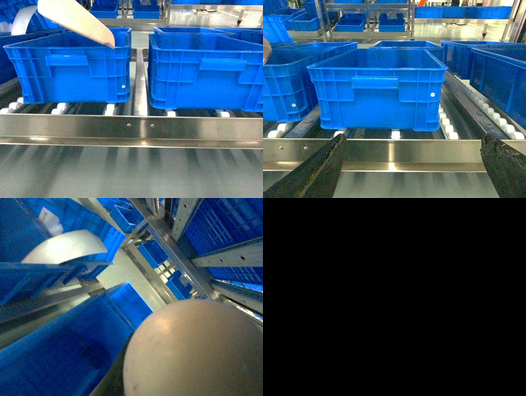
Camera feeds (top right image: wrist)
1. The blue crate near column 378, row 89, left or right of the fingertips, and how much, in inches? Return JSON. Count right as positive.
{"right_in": -2.1}
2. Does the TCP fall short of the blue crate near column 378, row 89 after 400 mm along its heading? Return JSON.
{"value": false}
